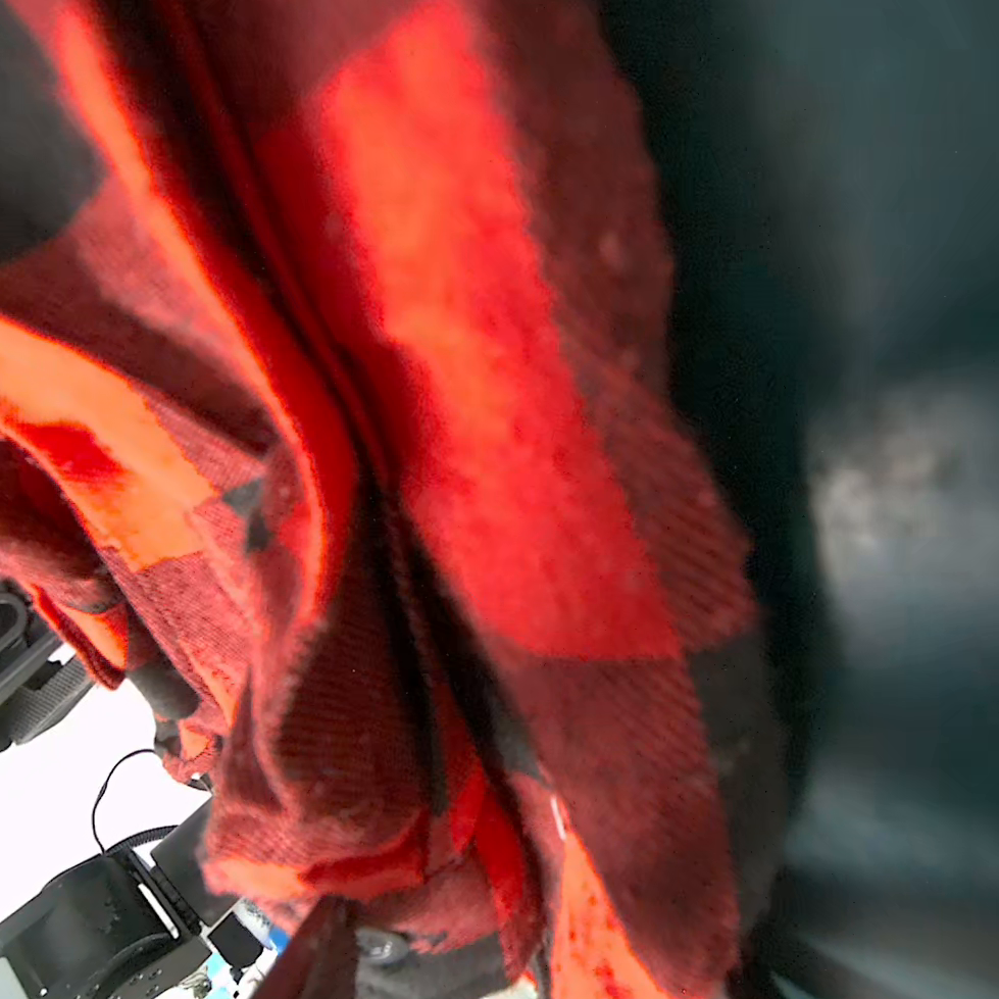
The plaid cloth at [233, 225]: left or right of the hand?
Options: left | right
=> left
